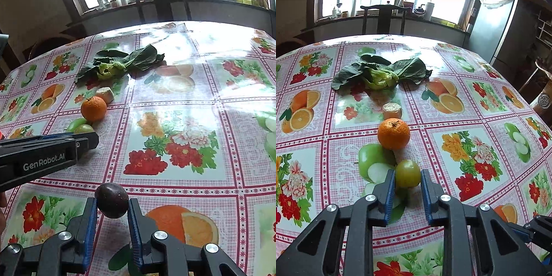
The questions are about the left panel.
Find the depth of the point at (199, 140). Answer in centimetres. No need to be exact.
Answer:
~17 centimetres
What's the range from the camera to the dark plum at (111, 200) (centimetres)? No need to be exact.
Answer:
~11 centimetres
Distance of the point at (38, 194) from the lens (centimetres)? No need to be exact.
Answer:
~16 centimetres
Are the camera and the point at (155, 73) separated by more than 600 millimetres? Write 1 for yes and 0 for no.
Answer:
0
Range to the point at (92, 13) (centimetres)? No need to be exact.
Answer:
~120 centimetres
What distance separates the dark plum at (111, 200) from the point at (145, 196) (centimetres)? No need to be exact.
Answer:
~4 centimetres
